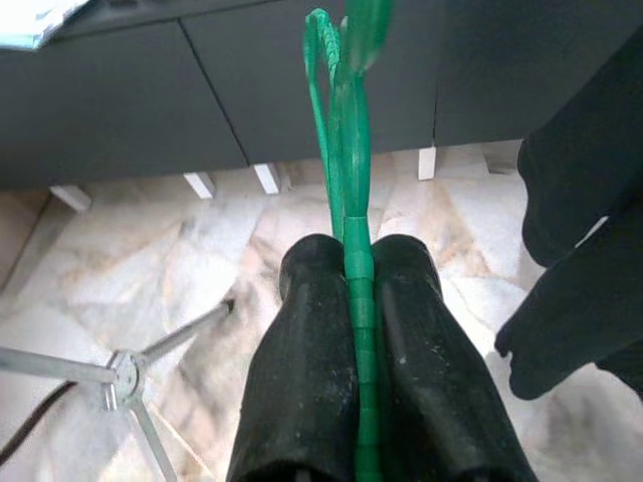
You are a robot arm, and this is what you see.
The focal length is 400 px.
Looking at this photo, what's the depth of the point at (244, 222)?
Approximately 1051 millimeters.

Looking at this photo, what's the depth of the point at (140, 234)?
Approximately 1104 millimeters.

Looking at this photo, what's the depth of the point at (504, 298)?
Approximately 828 millimeters.

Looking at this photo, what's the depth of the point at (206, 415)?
Approximately 833 millimeters.

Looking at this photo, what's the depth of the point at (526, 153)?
Approximately 367 millimeters.

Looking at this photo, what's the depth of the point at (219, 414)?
Approximately 828 millimeters.

